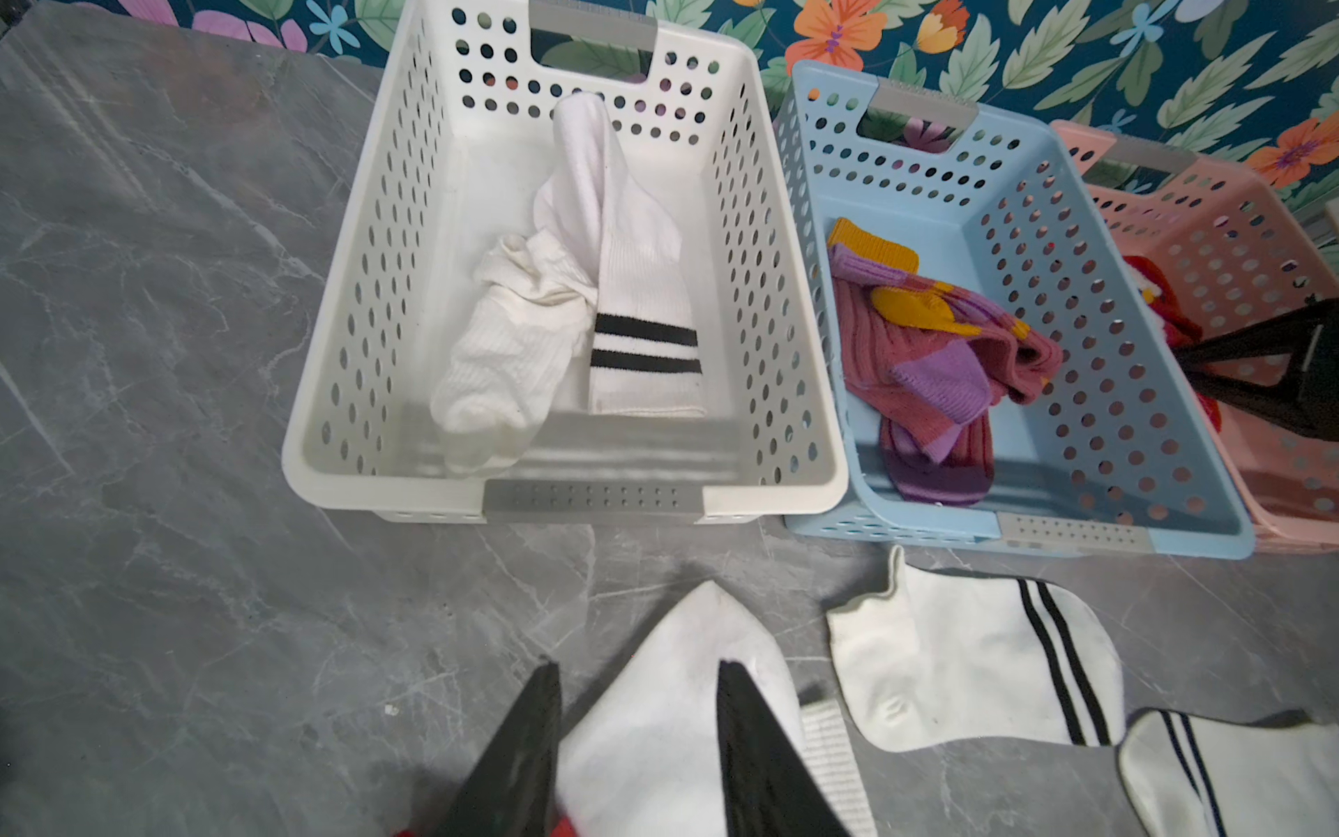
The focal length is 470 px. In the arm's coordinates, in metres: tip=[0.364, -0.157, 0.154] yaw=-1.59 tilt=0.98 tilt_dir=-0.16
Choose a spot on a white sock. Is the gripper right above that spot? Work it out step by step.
White sock: at (959, 658)
Where the gripper would land: (582, 690)
Error right in the picture ≈ 0.207 m
Error up in the picture ≈ 0.015 m
Picture right, in the arm's axes = (cos(yaw), sin(yaw)) = (cos(-1.59), sin(-1.59)) = (-0.019, -1.000)
Picture up, in the arm's axes = (-sin(yaw), cos(yaw)) = (1.000, -0.019)
Move = error right * picture right + error up * picture up = 0.207 * (-0.019, -1.000) + 0.015 * (1.000, -0.019) = (0.011, -0.207) m
Goal = tip + move = (0.364, -0.157) + (0.011, -0.207) = (0.375, -0.364) m
Distance to move = sqrt(0.011^2 + (-0.207)^2) = 0.207 m
Lined up (within 0.02 m)? 0.207 >= 0.02, so no
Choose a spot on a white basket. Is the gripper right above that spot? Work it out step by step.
White basket: at (457, 149)
Where the gripper would land: (582, 690)
Error right in the picture ≈ -0.109 m
Error up in the picture ≈ 0.310 m
Picture right, in the arm's axes = (cos(yaw), sin(yaw)) = (cos(-1.59), sin(-1.59)) = (-0.019, -1.000)
Picture up, in the arm's axes = (-sin(yaw), cos(yaw)) = (1.000, -0.019)
Move = error right * picture right + error up * picture up = -0.109 * (-0.019, -1.000) + 0.310 * (1.000, -0.019) = (0.312, 0.103) m
Goal = tip + move = (0.364, -0.157) + (0.312, 0.103) = (0.676, -0.054) m
Distance to move = sqrt(0.312^2 + 0.103^2) = 0.329 m
Lined up (within 0.02 m)? 0.329 >= 0.02, so no
